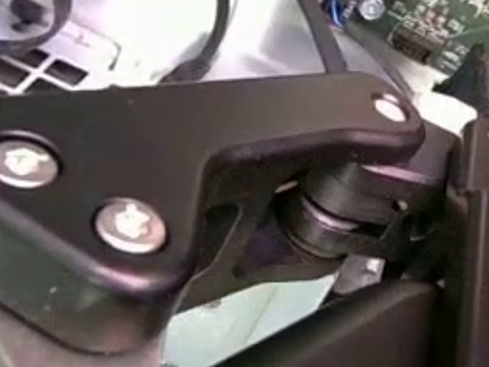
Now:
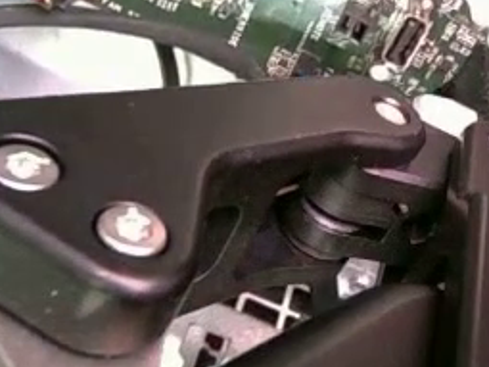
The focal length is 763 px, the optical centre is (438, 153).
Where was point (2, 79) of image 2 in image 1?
out of view
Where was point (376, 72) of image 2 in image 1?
out of view
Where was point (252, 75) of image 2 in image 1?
out of view
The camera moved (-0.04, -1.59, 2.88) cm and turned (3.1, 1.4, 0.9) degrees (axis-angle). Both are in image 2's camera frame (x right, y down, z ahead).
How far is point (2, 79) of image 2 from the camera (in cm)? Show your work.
Match in image 1: out of view, so can't triangulate
Estimated depth ≈ 22.0 cm
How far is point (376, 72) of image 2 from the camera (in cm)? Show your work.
Match in image 1: out of view, so can't triangulate
Estimated depth ≈ 19.1 cm
